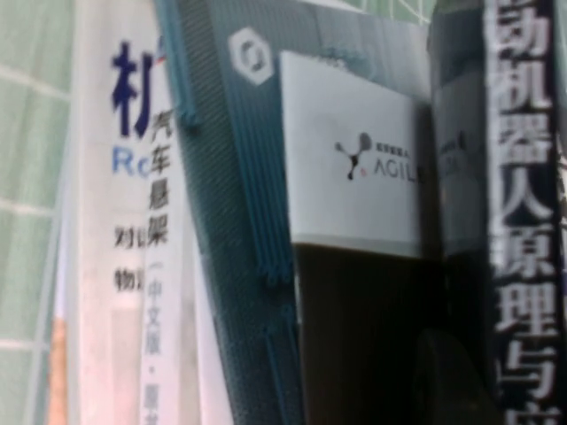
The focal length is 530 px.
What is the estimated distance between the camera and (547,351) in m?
0.084

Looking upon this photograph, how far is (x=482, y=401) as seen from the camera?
0.273ft

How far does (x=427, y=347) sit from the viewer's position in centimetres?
11.1

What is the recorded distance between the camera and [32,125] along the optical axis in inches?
8.69

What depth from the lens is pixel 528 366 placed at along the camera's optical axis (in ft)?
0.279

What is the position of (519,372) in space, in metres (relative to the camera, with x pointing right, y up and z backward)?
(0.038, -0.024, -0.086)

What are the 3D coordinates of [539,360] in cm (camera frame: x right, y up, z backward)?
(4.1, -2.2, -8.5)

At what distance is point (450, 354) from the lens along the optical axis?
100 mm

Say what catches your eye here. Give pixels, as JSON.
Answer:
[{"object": "title", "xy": [523, 177]}]

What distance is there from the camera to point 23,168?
21.6 cm

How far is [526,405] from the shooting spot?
8.4 centimetres
